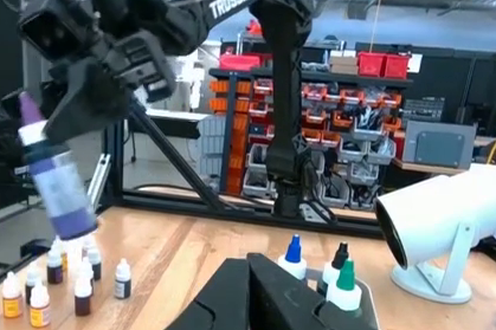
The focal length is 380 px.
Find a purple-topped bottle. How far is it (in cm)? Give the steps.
Location: (58, 182)
Opposite edges: (31, 172), (72, 156)
Apparent span = √((72 - 31)² + (172 - 156)²) = 44 px
Actual span ≈ 3.3 cm
Distance = focal length × actual span / apparent span = 380 × 3.3 / 44 = 28.5 cm
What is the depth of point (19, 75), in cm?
272.8
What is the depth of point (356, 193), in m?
2.232
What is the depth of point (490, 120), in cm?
378.4
